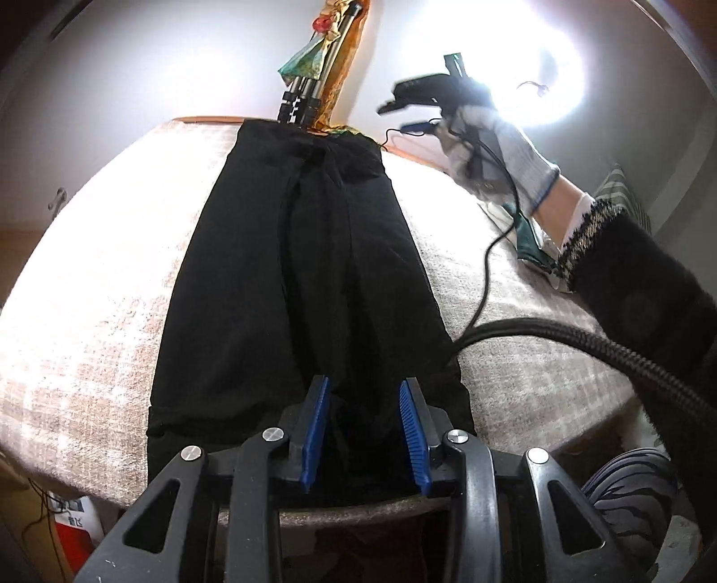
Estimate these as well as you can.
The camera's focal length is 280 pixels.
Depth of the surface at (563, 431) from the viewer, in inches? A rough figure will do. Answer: 8 in.
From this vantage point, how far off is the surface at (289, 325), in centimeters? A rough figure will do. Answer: 18 cm.
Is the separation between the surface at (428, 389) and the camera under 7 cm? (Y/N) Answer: N.
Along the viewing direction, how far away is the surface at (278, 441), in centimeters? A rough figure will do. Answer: 7 cm.
